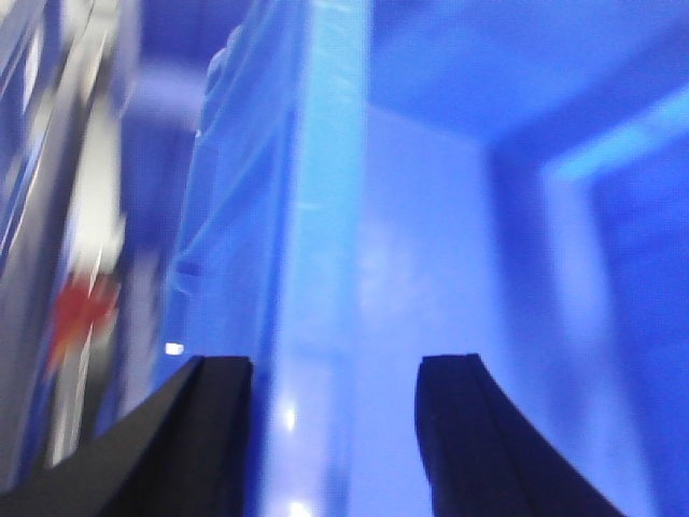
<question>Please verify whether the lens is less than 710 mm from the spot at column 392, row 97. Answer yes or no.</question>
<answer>yes</answer>
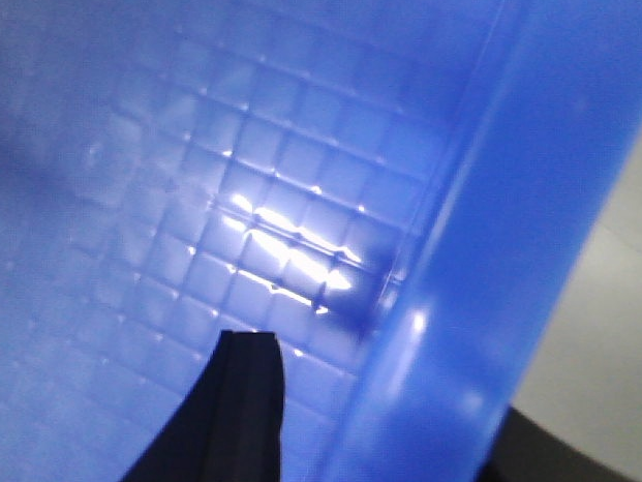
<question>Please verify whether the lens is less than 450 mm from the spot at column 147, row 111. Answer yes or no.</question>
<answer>yes</answer>
